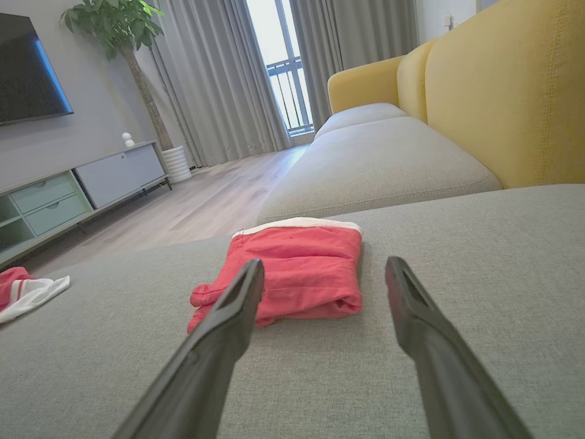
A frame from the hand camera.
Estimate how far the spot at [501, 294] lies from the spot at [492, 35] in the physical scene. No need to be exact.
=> 667 millimetres
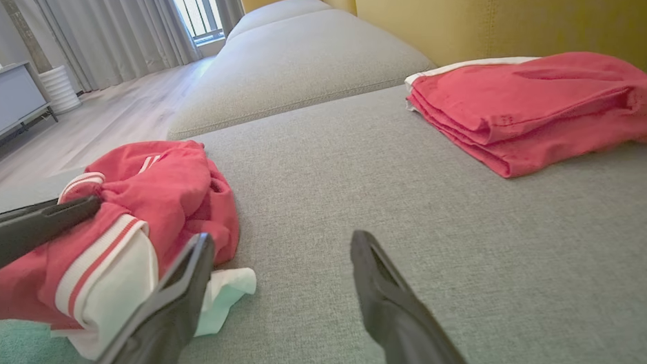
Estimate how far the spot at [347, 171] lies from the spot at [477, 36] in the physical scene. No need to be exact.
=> 457 millimetres
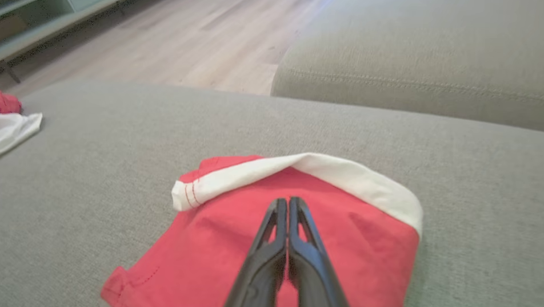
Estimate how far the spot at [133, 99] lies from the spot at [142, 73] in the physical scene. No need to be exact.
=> 1188 millimetres
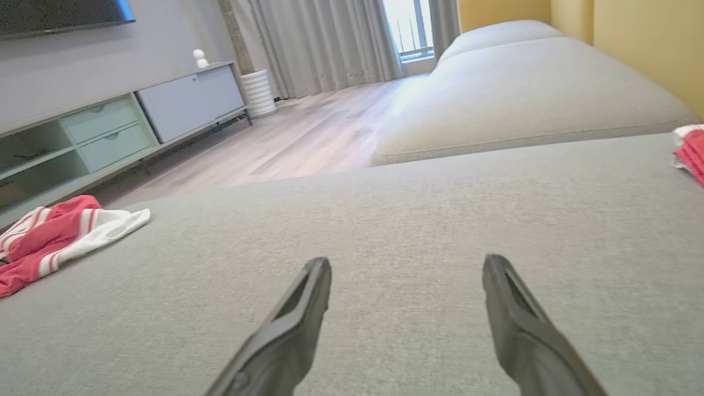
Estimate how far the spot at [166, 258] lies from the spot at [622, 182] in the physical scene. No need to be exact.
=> 430 millimetres
